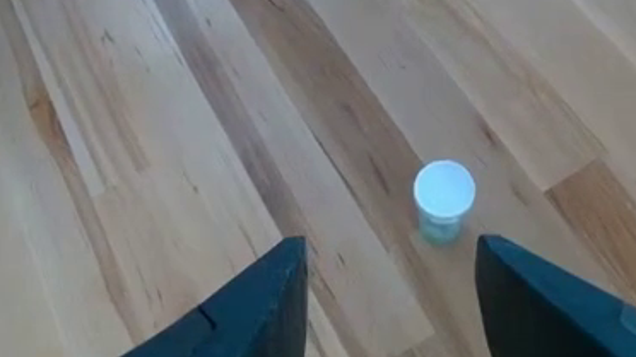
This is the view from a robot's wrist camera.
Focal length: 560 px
the white cap at (445, 188), width
A. 0.054 m B. 0.026 m C. 0.012 m
B
Say the depth of the white cap at (445, 188).
A. 0.484 m B. 0.243 m C. 0.122 m
B
